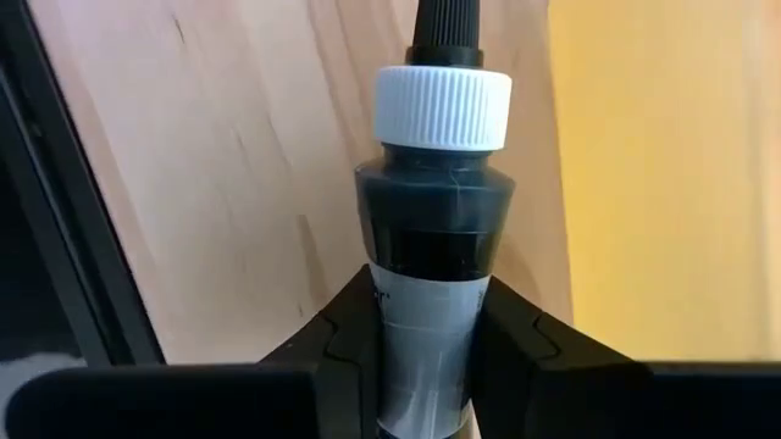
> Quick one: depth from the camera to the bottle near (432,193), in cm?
7.1 centimeters.
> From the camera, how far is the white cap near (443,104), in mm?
71 millimeters.
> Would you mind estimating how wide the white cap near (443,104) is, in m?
0.014 meters.
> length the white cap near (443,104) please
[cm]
2.6 centimeters.
